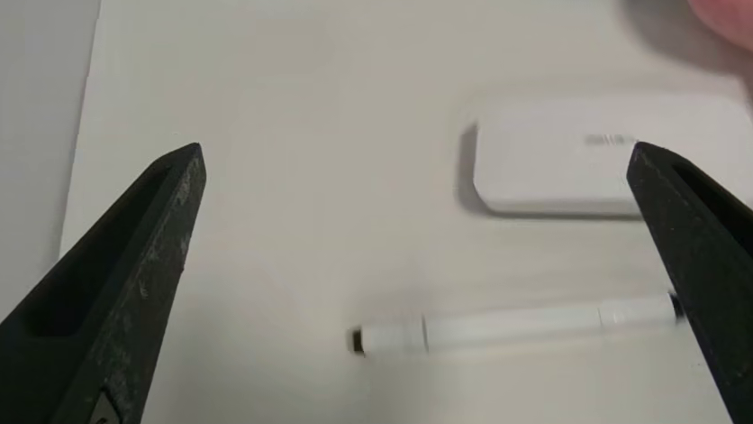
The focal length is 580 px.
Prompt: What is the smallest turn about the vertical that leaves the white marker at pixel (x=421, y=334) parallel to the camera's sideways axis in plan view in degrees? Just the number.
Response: 1

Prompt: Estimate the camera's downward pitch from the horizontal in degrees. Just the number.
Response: 59

